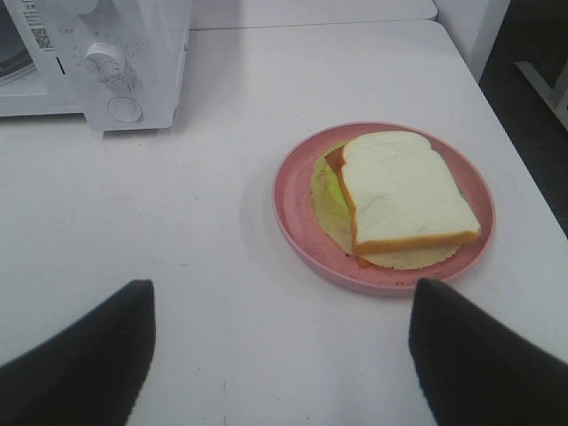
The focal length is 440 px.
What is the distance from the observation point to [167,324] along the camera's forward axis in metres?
0.382

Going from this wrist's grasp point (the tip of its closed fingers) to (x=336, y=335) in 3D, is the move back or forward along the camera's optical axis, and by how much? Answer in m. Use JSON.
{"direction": "forward", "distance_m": 0.252}

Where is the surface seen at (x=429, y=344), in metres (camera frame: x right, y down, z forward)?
(0.035, 0.036, 0.109)

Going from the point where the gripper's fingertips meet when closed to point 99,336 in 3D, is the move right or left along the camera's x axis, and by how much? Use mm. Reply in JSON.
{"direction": "left", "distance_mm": 36}

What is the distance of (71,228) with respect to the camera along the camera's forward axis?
449 millimetres

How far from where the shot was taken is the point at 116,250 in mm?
431

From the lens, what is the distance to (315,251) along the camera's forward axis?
419mm

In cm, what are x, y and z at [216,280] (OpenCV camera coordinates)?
(-6.3, 7.8, 40.8)

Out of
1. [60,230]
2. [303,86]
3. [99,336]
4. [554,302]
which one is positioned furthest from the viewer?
[303,86]

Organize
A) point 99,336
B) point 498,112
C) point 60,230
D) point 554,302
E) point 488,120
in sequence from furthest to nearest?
point 498,112 → point 488,120 → point 60,230 → point 554,302 → point 99,336

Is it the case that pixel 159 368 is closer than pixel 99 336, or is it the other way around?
pixel 99 336

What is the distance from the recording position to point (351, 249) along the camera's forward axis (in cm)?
40.1

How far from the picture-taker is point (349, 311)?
38.7cm

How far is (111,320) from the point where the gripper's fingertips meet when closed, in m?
0.046

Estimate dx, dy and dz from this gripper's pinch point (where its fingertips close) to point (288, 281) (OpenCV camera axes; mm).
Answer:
(4, 47, 286)

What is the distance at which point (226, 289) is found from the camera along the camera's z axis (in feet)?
1.318

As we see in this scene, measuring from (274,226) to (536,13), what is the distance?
7.407ft

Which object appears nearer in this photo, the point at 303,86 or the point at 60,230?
the point at 60,230

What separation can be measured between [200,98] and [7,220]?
0.261 m

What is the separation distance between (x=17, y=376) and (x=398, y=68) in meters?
0.619

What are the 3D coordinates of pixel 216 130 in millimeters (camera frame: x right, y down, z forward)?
(-82, -79, 540)

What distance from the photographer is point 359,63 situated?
24.70 inches

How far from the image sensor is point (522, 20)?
2085 millimetres

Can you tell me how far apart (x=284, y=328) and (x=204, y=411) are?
8.8cm

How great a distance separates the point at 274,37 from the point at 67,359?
65.2 cm

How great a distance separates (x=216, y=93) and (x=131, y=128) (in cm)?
12.6

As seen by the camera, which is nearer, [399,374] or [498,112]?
[399,374]
